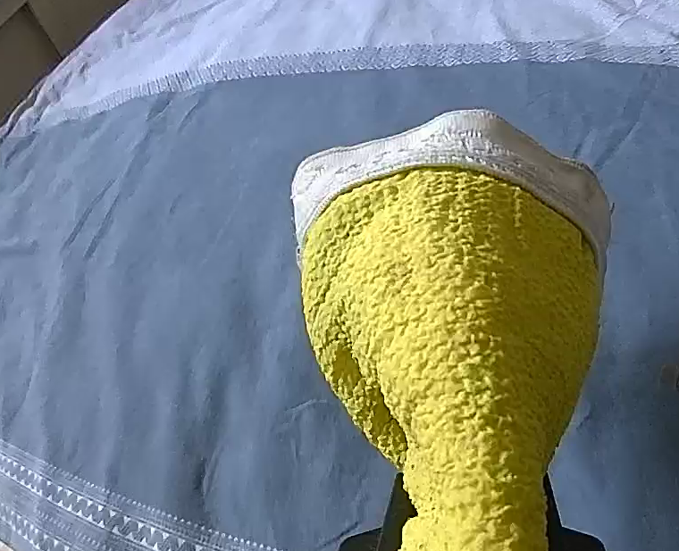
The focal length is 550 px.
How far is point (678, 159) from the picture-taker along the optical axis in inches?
8.89

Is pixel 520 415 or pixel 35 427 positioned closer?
pixel 520 415

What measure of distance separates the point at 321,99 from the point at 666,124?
0.672 ft

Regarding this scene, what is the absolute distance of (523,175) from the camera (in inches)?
4.38

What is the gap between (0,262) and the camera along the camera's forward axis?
375 millimetres

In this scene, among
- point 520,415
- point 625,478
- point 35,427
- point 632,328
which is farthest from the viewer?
point 35,427

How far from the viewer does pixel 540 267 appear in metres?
0.098

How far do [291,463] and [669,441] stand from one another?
14.0 centimetres

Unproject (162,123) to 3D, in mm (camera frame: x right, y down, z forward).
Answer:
(-138, -116, 396)

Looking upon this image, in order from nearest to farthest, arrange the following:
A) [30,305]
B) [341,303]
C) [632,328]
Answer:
[341,303] < [632,328] < [30,305]

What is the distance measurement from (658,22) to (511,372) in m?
0.345

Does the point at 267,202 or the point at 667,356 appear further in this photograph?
the point at 267,202

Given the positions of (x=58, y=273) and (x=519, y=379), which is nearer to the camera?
(x=519, y=379)

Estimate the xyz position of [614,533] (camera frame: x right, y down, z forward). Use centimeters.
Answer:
(8.7, 8.3, 14.8)

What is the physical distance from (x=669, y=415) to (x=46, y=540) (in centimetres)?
27.9

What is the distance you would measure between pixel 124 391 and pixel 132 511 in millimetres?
60

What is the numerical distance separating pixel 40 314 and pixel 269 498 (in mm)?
210

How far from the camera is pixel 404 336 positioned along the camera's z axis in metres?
0.088

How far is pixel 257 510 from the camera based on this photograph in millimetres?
195

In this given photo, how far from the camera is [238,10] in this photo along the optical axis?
50.4 cm

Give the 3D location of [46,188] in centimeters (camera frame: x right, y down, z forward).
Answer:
(-24.5, -7.7, 40.9)

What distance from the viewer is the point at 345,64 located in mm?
361

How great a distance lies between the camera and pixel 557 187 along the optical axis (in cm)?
11.4
